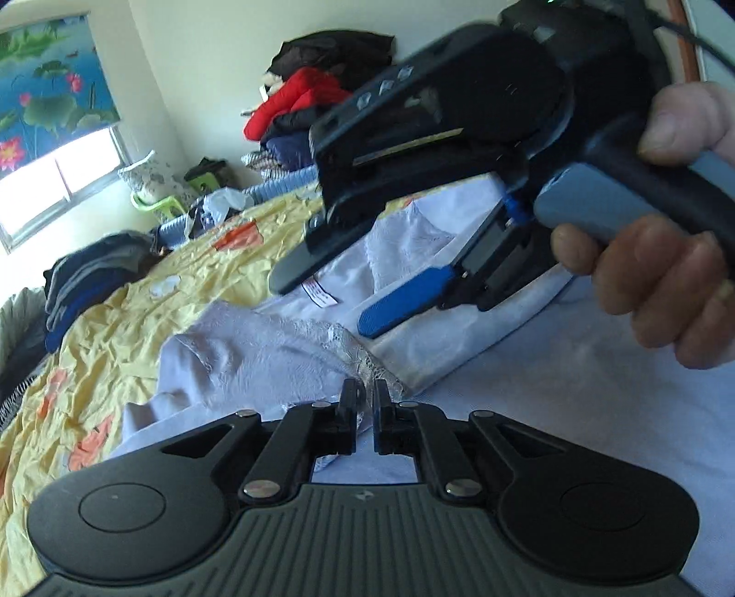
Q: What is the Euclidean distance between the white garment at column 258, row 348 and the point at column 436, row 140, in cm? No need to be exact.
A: 20 cm
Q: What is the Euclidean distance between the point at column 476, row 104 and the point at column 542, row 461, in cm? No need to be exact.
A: 10 cm
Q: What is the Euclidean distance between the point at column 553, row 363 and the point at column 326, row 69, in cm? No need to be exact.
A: 172 cm
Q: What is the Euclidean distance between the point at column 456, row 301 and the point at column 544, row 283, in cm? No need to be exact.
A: 7 cm
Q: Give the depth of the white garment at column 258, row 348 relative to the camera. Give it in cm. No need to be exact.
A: 25 cm
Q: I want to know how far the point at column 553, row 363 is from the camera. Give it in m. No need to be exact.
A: 0.16 m
